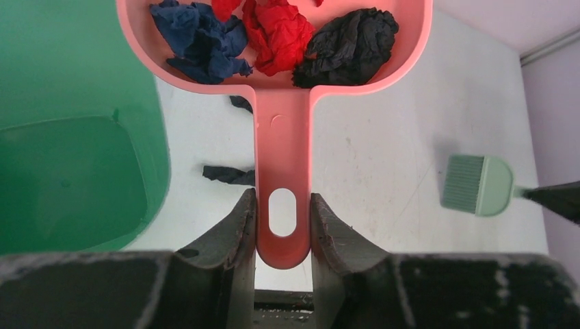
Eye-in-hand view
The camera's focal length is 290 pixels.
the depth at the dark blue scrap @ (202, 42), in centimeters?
14.2cm

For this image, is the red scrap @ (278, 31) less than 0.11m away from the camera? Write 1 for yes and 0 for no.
0

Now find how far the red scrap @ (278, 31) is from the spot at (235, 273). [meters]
0.119m

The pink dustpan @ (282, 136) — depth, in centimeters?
13.2cm

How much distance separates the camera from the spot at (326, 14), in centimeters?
15.4cm

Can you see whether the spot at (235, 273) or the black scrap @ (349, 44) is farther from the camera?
The black scrap @ (349, 44)

